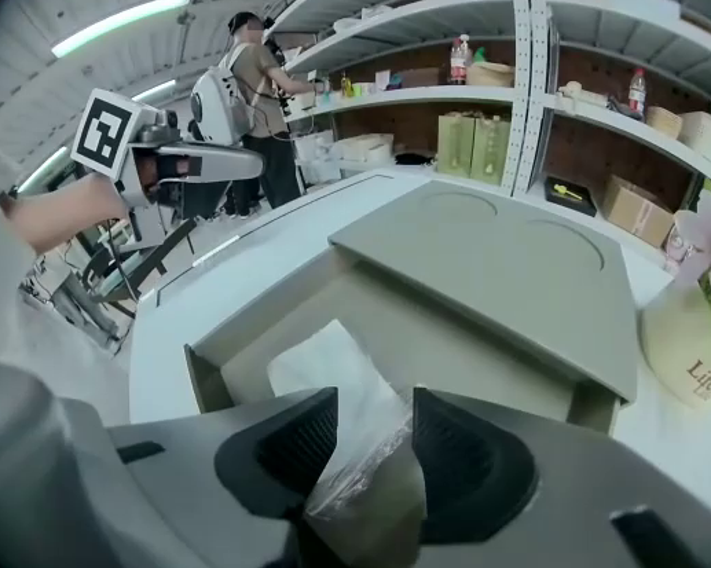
Estimate the distance from the camera to pixel [398, 385].
=> approx. 123 millimetres
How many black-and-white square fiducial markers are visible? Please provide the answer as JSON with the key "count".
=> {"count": 1}
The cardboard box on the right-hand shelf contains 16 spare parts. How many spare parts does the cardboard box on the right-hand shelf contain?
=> The cardboard box on the right-hand shelf contains 16 spare parts.
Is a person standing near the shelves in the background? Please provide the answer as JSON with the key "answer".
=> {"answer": "yes"}
Work out how far the package at [333, 369] is from the camera's viewpoint.
=> approx. 134 millimetres
How far is pixel [316, 334] from me, looking through this camera?
=> approx. 156 millimetres
Pixel [442, 242] — depth?
=> approx. 152 millimetres
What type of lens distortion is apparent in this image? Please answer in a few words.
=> Wide-angle, fisheye-like distortion
